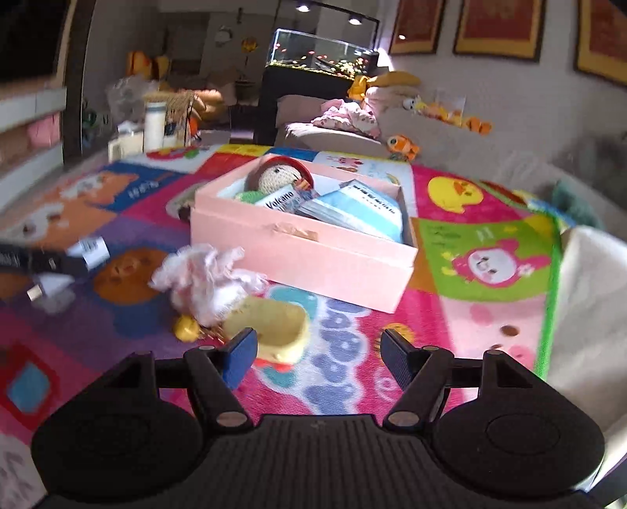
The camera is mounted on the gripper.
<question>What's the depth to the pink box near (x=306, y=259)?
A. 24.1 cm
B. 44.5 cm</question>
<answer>A</answer>
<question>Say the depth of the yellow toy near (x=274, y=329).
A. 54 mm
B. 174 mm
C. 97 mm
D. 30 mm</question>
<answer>B</answer>
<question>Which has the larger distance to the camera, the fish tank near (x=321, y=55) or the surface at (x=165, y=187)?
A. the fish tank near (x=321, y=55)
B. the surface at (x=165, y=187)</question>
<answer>A</answer>
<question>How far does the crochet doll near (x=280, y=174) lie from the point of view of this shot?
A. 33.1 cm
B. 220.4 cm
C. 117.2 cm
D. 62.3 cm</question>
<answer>A</answer>
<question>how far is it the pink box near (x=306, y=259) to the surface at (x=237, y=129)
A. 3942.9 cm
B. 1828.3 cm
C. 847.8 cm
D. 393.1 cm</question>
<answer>D</answer>
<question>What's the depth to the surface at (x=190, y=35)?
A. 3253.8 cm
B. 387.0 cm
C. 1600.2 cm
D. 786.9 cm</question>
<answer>B</answer>
